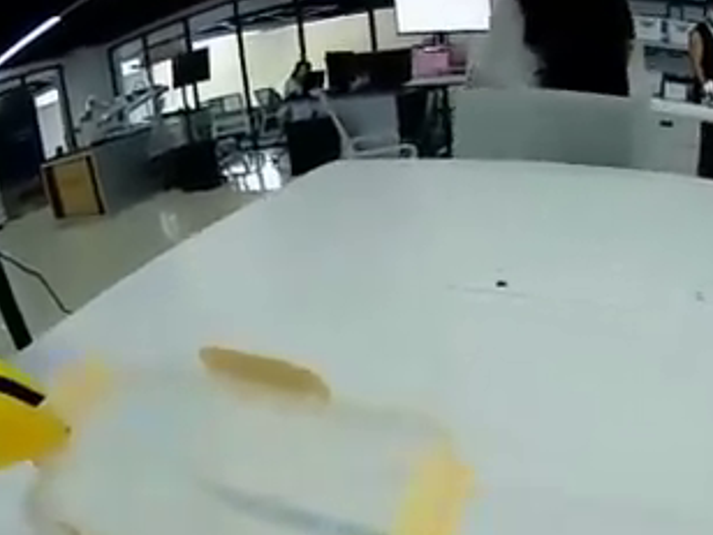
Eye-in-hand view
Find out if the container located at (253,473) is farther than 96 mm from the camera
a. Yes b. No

a.

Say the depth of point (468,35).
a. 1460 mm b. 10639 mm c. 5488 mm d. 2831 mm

d.

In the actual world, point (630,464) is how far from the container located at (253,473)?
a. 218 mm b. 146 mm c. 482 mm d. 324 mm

a.

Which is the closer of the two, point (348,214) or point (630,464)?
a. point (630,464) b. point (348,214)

a.

